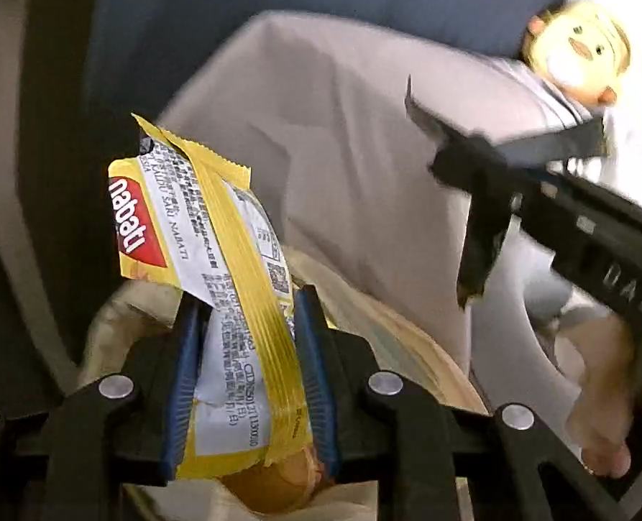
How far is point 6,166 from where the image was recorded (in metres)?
0.931

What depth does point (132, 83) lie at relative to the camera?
37.0cm

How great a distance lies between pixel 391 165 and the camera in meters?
0.322

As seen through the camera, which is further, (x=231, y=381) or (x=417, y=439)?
(x=231, y=381)

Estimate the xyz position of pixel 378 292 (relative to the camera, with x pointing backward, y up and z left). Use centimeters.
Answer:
(-36.2, -2.7, -4.8)

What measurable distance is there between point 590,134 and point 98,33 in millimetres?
370

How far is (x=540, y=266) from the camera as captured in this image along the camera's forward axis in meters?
0.437

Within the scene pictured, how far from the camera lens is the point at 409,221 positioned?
1.059 ft

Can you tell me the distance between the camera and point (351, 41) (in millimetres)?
364

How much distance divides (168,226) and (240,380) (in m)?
0.047

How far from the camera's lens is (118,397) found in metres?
0.074

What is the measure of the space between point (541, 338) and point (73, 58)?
60.5 centimetres

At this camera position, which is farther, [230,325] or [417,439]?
[230,325]

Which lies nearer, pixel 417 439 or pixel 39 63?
pixel 417 439

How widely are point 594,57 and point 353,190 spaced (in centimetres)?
76.4

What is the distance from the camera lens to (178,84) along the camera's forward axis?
1.330 feet

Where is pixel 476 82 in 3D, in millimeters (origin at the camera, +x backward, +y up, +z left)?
(-442, 189, -179)
